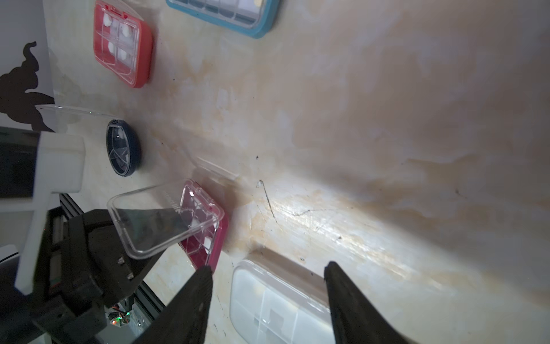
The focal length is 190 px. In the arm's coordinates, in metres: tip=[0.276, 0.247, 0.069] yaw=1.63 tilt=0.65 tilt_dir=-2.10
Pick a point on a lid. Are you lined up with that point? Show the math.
Lid: pixel (273, 313)
Going straight down, the gripper lands at: (313, 231)
Offset right in the image ~ -0.023 m
Offset up in the image ~ -0.062 m
Image right, in the arm's axes = (cos(yaw), sin(yaw)) = (cos(1.63), sin(1.63)) = (-0.059, 0.998)
Image up, in the arm's axes = (-sin(yaw), cos(yaw)) = (-0.998, -0.059)
Move = offset right * image right + offset up * image up = -0.023 * (-0.059, 0.998) + (-0.062) * (-0.998, -0.059) = (0.063, -0.019) m
New position = tip + move = (0.276, 0.247) + (0.063, -0.019) = (0.339, 0.228) m
Length of the move = sqrt(0.063**2 + (-0.019)**2) = 0.066 m
Lined up (within 0.02 m)? 0.066 >= 0.02, so no
